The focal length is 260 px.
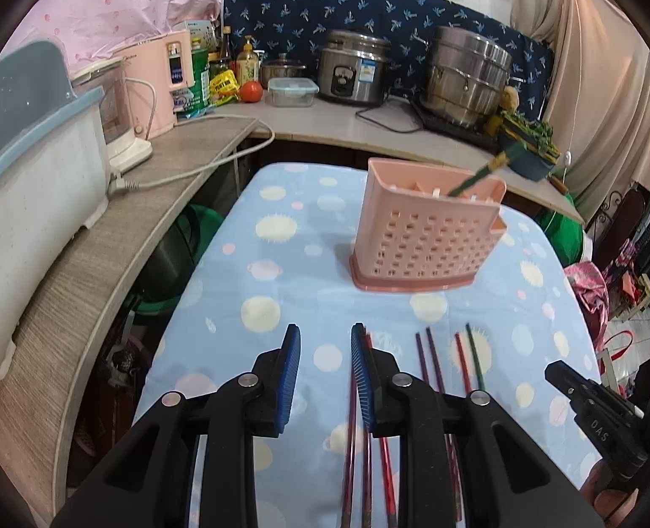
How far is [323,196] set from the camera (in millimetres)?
441

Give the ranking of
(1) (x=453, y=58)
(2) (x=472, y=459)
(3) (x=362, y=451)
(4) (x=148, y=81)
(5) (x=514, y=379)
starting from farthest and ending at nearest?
(1) (x=453, y=58)
(4) (x=148, y=81)
(5) (x=514, y=379)
(3) (x=362, y=451)
(2) (x=472, y=459)

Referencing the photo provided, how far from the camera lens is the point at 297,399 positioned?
0.743ft

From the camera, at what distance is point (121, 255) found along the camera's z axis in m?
0.23

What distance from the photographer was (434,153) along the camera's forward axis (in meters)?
0.56

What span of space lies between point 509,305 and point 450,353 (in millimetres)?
141

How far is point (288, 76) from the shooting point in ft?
2.54

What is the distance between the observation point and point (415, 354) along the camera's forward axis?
26.6 cm

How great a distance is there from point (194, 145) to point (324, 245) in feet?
1.06

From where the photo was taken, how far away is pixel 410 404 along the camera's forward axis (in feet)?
0.21

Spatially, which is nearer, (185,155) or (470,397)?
(470,397)

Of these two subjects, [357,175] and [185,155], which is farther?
[357,175]

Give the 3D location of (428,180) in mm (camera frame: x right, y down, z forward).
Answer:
(119, -96, 270)

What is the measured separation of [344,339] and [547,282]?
0.41 metres

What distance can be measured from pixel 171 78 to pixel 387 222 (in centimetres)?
60.3

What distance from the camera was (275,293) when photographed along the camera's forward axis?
304mm

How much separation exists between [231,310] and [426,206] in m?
0.23

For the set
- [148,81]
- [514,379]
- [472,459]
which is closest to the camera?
[472,459]

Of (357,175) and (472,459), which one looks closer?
(472,459)

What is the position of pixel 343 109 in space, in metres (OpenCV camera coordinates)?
(0.056, -0.473, 0.697)

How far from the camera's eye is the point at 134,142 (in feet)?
1.23

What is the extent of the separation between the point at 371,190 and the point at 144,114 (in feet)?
1.73

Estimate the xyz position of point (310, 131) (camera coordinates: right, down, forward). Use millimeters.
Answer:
(-35, -308, 551)
